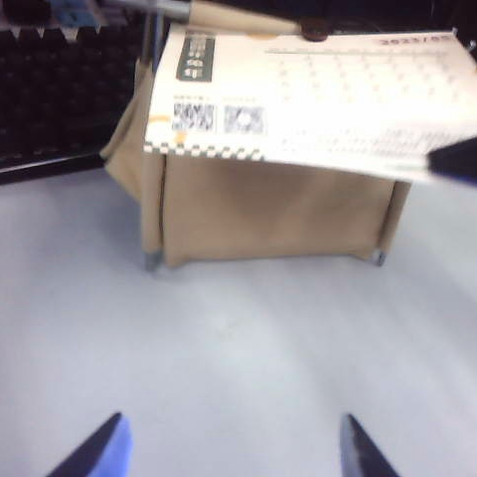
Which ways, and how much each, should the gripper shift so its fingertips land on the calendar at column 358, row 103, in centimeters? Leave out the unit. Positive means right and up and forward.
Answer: 4.5, 3.4, 14.6
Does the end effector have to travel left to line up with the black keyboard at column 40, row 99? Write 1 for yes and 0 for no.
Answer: 1
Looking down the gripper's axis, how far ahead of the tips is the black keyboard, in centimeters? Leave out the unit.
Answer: 28.1
